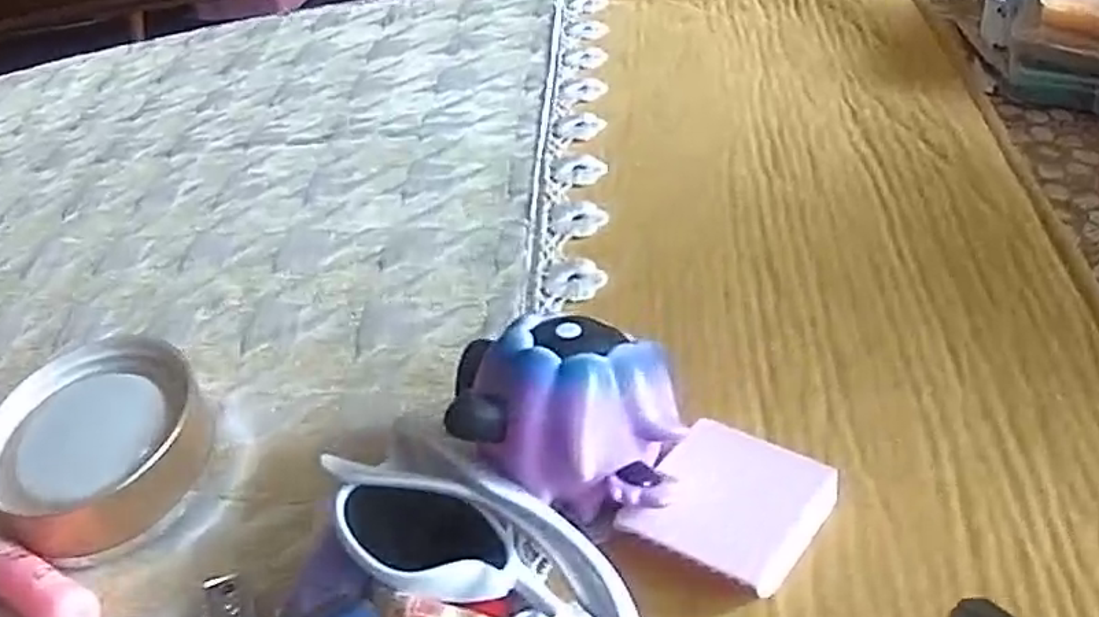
Before the grasp: does the pink notepad fit within a 8 cm grip aperture?

yes

Before the grasp: does the purple toy seen at (x=568, y=405) fit within a 10 cm grip aperture?

yes

